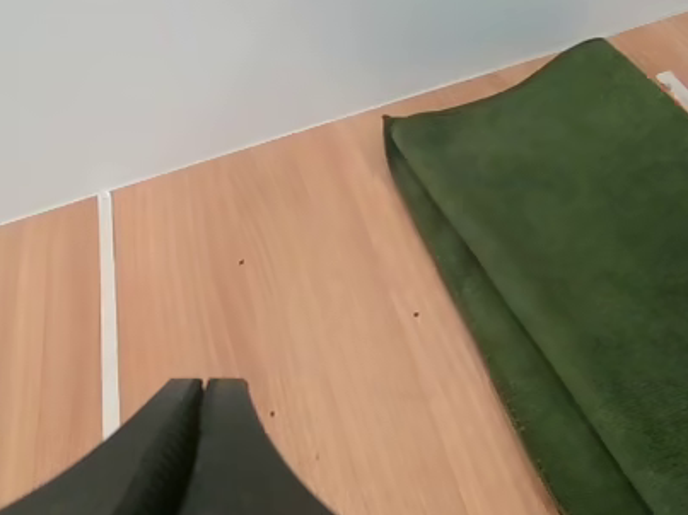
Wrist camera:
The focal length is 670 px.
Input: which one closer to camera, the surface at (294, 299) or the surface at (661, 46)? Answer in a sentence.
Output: Of the surface at (661, 46) and the surface at (294, 299), the one nearer the lens is the surface at (294, 299).
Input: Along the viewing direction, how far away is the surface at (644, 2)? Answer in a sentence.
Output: Relative to the camera, the surface at (644, 2) sits at a depth of 533 mm.
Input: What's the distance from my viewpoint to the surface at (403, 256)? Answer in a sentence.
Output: In camera coordinates, the surface at (403, 256) has a depth of 457 mm.
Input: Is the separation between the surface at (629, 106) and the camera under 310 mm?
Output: No.
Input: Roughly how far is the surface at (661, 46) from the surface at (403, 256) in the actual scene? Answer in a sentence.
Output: The vector from the surface at (661, 46) to the surface at (403, 256) has a length of 271 mm.
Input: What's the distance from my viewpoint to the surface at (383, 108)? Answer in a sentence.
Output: The camera is separated from the surface at (383, 108) by 545 mm.
